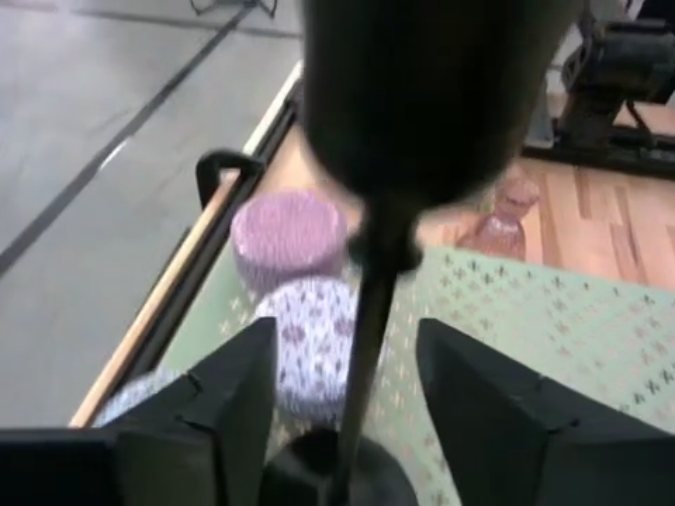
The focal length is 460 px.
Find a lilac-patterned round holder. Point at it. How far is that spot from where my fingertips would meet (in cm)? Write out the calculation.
Where the fingertips would meet: at (350, 337), depth ~ 11.0 cm
Lilac-patterned round holder: at (290, 225), depth ~ 23.8 cm
Forward = object depth - fingertip depth = 23.8 - 11.0 = 12.8 cm
Right of the fingertips ~ -1.9 cm
Down from the fingertips ~ -3.6 cm
Distance = sqrt(forward**2 + right**2 + down**2) = sqrt(12.8**2 + (-1.9)**2 + (-3.6)**2) = 13.4 cm
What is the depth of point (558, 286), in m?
0.249
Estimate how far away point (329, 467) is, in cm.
18.5
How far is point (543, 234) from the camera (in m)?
0.476
